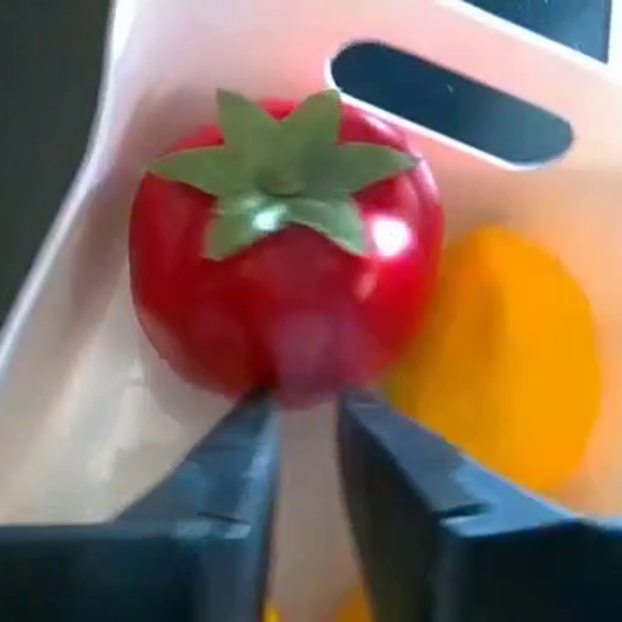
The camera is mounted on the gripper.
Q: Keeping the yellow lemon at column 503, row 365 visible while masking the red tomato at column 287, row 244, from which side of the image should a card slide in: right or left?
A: left
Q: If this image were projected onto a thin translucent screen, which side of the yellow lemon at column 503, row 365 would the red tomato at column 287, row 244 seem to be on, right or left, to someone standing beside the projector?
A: left
